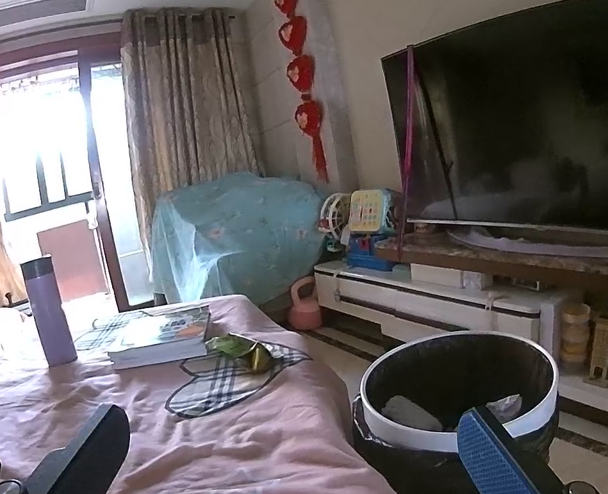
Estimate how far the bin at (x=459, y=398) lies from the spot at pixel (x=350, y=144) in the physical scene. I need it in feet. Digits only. 6.0
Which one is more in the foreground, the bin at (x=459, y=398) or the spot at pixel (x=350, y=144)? bin at (x=459, y=398)
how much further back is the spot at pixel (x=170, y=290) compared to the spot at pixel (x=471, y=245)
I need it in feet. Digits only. 3.5
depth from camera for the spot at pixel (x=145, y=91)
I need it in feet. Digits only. 8.0
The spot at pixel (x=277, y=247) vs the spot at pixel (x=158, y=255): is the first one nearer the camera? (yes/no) yes
